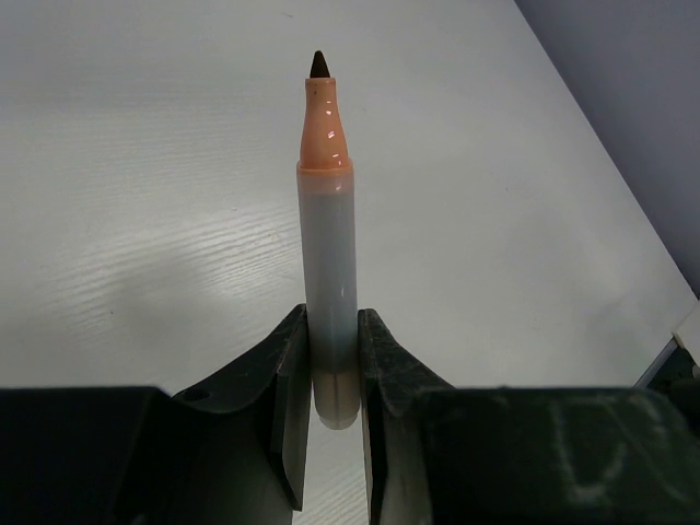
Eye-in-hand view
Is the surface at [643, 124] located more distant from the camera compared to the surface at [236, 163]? Yep
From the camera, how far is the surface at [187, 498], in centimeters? 3.6cm
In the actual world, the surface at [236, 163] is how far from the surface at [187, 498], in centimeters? 28.0cm
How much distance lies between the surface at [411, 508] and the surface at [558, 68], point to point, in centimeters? 82.3cm
